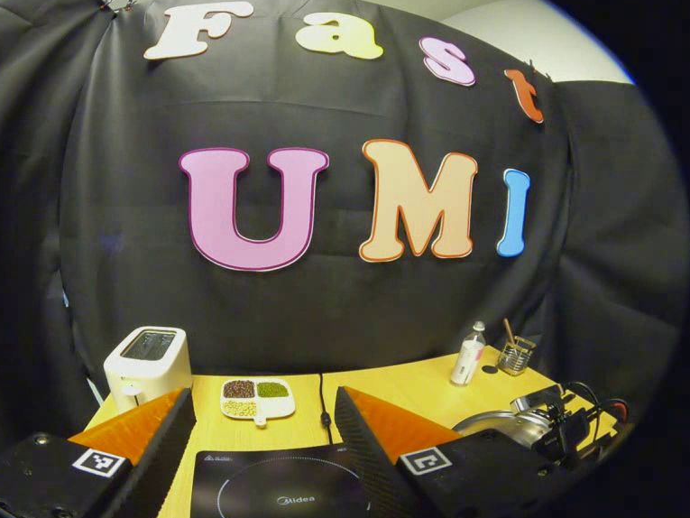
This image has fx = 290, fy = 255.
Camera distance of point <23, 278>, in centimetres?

That's 30.4 centimetres.

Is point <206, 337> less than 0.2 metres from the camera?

no

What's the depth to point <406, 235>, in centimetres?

Around 66.0 centimetres.

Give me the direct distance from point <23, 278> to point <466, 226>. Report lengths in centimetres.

I get 105.1 centimetres.

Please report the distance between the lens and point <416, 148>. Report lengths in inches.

I'd estimate 24.7 inches.

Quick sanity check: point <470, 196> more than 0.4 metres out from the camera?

yes

